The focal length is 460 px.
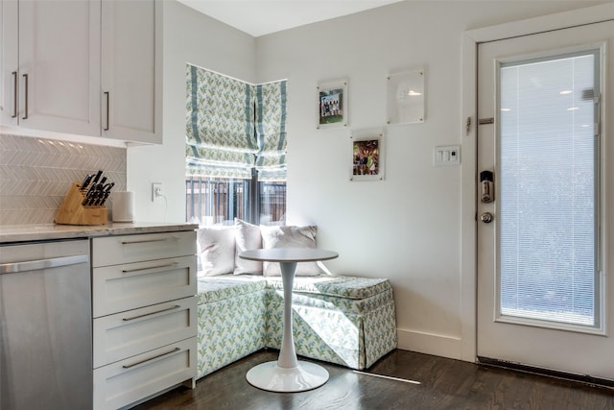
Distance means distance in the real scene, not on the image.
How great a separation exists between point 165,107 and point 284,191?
1166mm

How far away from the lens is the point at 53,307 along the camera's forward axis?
1782 millimetres

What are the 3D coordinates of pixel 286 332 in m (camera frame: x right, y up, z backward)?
(-0.12, -0.73, -2.60)

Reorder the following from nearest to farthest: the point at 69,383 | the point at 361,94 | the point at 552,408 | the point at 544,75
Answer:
the point at 69,383, the point at 552,408, the point at 544,75, the point at 361,94

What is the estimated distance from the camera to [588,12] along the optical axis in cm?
250

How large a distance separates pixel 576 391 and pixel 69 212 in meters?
2.79

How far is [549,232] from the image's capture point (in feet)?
8.63

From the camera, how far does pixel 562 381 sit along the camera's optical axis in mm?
2543

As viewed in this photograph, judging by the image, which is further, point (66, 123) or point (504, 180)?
point (504, 180)

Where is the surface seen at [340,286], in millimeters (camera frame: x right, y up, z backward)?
(205, -505, -2818)

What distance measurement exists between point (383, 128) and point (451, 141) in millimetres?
491

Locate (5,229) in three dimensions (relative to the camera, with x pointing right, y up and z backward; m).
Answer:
(-1.26, -0.10, -1.90)

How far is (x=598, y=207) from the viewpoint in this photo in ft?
8.21

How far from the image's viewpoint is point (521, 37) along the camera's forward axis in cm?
270

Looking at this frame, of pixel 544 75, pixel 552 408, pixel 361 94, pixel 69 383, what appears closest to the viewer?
pixel 69 383

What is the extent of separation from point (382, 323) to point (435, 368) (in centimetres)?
41

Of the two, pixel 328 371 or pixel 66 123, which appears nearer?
pixel 66 123

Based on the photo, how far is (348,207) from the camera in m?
3.34

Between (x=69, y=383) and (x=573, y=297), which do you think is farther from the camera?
(x=573, y=297)

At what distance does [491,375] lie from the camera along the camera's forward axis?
2629 millimetres

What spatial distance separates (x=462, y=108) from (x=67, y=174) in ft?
7.69

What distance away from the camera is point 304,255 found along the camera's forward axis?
2.52 metres

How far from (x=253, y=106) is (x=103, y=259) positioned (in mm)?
2190
